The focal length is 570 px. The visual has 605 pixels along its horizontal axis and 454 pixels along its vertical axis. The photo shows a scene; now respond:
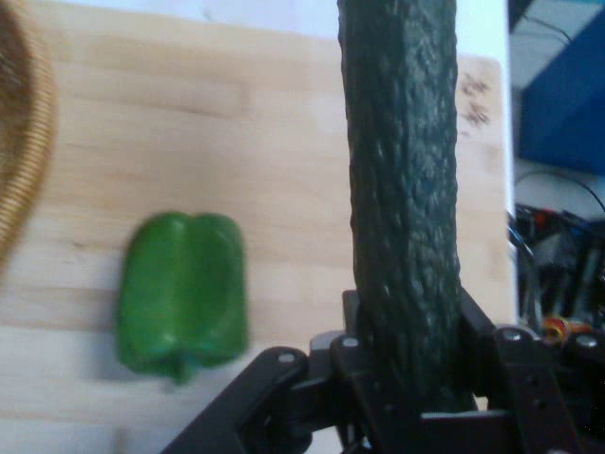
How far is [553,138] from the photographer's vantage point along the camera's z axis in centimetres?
123.2

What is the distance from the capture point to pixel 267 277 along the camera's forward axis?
0.343m

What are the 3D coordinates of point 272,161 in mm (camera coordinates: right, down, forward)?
(-19, -42, 365)

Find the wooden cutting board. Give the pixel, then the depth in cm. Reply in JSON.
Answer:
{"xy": [282, 123], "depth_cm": 37.5}

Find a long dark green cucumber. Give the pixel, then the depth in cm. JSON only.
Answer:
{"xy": [404, 189], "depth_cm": 14.8}

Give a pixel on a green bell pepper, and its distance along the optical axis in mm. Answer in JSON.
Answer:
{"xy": [184, 290], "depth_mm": 275}

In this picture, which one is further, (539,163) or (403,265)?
(539,163)

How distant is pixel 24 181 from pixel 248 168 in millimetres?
136

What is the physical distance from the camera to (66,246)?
33.0 centimetres

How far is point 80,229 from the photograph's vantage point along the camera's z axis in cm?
33.4

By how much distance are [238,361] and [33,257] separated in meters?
0.129

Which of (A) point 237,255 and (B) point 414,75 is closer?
(B) point 414,75

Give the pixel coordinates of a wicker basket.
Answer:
(18,141)

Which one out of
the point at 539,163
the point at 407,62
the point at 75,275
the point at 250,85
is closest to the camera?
the point at 407,62

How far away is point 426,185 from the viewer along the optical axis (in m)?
0.149

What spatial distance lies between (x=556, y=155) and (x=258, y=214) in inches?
43.75

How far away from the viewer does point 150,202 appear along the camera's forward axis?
1.132 ft

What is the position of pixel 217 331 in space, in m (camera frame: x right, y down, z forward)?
(-0.040, 0.050, 0.271)

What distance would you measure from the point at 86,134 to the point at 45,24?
0.082 m

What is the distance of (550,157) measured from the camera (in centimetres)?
129.5

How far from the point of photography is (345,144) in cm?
37.7
